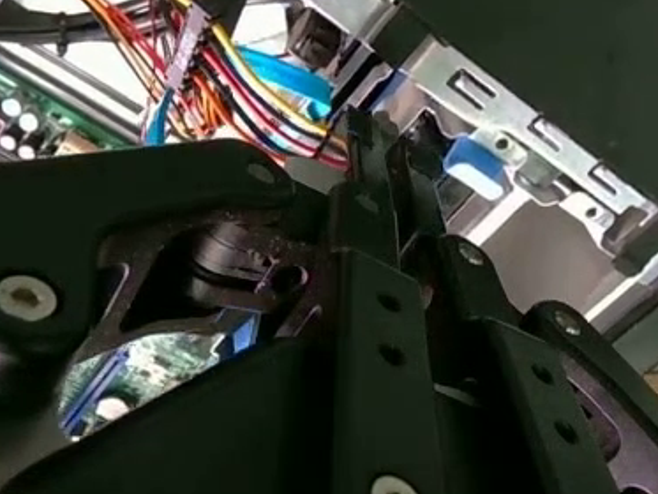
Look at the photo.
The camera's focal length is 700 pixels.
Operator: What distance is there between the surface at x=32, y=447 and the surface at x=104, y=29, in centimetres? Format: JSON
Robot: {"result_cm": 22.6}
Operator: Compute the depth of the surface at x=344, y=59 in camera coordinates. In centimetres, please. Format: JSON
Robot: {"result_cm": 27.2}
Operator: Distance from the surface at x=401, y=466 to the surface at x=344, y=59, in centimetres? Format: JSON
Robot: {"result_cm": 22.4}
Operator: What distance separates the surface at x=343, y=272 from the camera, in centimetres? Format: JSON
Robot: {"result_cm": 9.5}
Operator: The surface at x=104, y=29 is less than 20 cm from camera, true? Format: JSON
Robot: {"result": false}
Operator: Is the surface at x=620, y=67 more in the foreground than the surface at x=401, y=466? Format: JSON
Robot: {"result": false}
